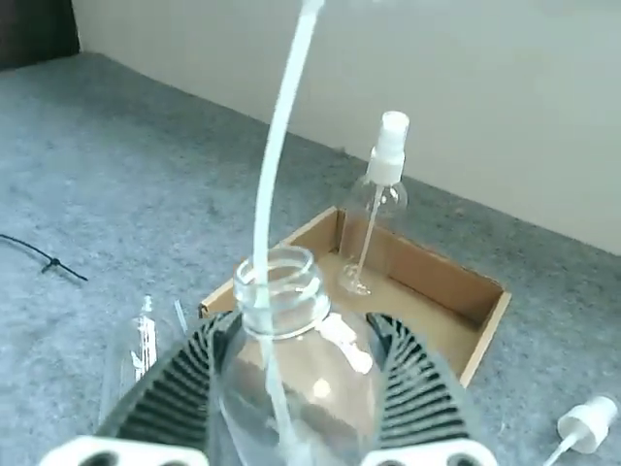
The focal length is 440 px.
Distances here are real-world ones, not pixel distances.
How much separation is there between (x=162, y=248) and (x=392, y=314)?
0.645ft

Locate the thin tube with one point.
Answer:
(274, 162)

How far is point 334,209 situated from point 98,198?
0.726 ft

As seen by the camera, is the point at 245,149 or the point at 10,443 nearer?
the point at 10,443

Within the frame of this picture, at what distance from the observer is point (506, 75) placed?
418mm

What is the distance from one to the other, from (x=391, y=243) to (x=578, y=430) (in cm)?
16.9

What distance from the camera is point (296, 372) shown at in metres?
0.10

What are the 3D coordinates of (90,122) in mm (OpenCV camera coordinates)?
(-275, -131, 521)

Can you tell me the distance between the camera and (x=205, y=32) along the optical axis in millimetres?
561

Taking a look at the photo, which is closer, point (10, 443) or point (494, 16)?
point (10, 443)

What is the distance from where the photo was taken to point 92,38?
26.33 inches

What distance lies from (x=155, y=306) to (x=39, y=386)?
3.30 inches

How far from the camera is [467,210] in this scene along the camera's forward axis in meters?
0.47

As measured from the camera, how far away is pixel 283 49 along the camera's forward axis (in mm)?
517

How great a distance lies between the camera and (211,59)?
577 millimetres

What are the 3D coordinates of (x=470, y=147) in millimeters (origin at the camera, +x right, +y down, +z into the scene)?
(157, -92, 466)

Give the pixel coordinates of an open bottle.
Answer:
(282,291)

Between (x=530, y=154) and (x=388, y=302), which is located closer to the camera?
(x=388, y=302)

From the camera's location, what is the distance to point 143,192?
1.392ft
